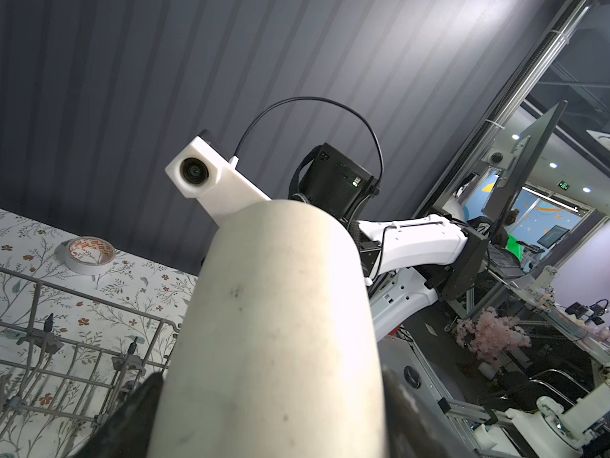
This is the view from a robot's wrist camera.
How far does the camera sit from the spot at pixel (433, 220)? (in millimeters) It's 457 millimeters away.
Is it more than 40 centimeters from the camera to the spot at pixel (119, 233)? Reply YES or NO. YES.
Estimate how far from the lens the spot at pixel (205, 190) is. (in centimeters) 20.7 centimeters, roughly.
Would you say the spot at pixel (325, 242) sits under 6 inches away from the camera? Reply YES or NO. YES.
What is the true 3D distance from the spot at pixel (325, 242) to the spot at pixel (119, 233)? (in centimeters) It's about 71.9 centimeters.
